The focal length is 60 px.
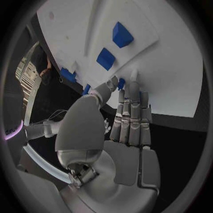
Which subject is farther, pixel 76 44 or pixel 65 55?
pixel 65 55

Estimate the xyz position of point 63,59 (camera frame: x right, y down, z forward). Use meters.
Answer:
(-0.133, -0.113, 0.132)

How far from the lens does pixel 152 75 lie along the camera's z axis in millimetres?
74

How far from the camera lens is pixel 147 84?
0.310 feet

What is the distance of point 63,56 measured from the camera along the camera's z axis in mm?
122

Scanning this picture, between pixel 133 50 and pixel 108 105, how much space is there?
12.81 inches

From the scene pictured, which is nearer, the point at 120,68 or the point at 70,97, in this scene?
the point at 120,68

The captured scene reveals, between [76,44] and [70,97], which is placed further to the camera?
[70,97]

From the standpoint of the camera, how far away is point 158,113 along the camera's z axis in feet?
0.479

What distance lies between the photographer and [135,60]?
7.1 centimetres

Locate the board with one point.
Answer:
(177, 75)

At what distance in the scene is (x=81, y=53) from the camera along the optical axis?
0.095 meters

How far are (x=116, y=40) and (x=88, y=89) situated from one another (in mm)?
177

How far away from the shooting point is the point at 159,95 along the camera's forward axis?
9.5 cm

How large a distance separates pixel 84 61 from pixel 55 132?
51.4cm

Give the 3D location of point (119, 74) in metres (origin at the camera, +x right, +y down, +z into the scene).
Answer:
(0.025, -0.052, 0.114)

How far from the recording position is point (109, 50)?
0.070 metres

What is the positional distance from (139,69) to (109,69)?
2.07 inches
